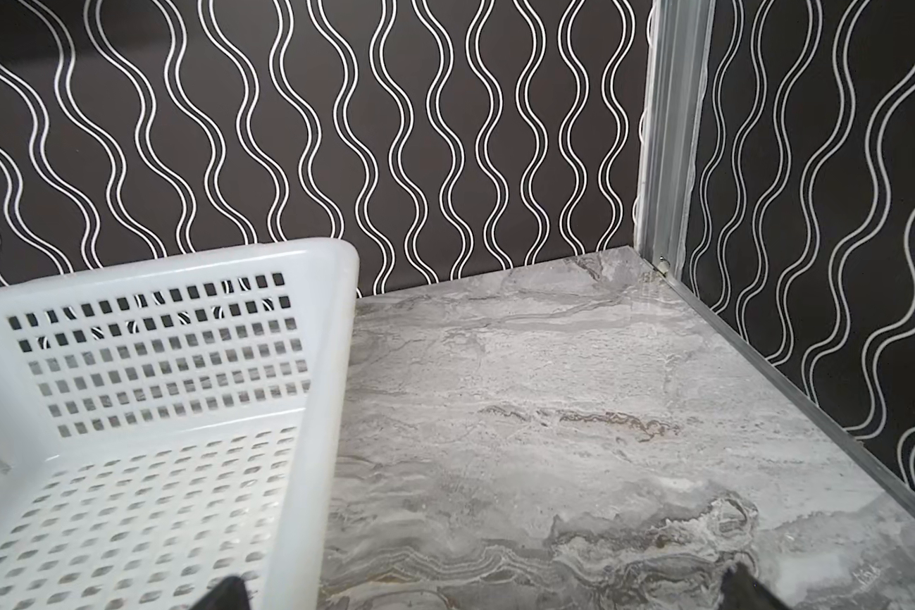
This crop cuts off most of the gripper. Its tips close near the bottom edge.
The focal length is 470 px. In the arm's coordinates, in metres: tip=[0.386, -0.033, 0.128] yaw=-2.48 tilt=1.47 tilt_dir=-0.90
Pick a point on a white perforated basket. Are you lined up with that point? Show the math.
White perforated basket: pixel (84, 430)
Going straight down, the gripper lands: below the picture
Offset right in the picture ≈ -0.264 m
Offset up in the picture ≈ 0.174 m
Picture right, in the arm's axes = (cos(yaw), sin(yaw)) = (cos(-2.48), sin(-2.48)) = (-0.789, -0.614)
Picture up, in the arm's axes = (-sin(yaw), cos(yaw)) = (0.614, -0.789)
Move = offset right × picture right + offset up × picture up = -0.264 × (-0.789, -0.614) + 0.174 × (0.614, -0.789) = (0.315, 0.025) m
Target = tip + move = (0.386, -0.033) + (0.315, 0.025) = (0.701, -0.008) m
Distance to move = √(0.315² + 0.025²) = 0.316 m
Lined up (within 0.02 m)? 0.316 ≥ 0.02, so no
